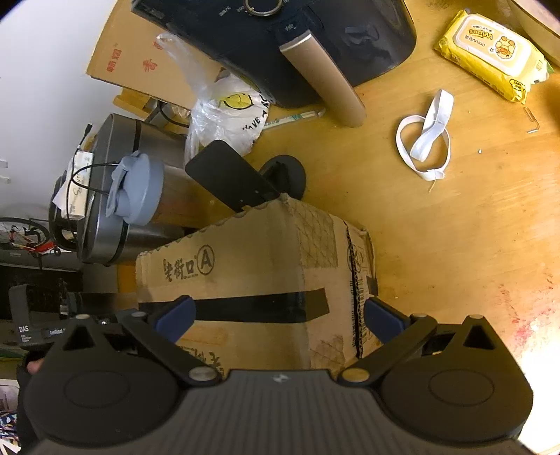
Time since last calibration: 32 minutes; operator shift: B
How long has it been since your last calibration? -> It has been 32 minutes since my last calibration.
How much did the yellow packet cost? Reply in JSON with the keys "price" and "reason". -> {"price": null, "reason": "I can't tell what the packet cost from a photo."}
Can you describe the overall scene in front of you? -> I'm looking at a cluttered wooden surface, with a taped-up brown box near my dark gripper and a large black, rounded appliance with a handle beyond it. A yellow packet and a white strap-like loop lie on the clearer side, while a grey appliance, a lidded container, cables and plastic packaging crowd the other side.
Distance of the spot at (x=264, y=79) from the lens in inches? Roughly is fine. Number only. -> 11
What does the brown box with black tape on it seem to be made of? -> Corrugated cardboard
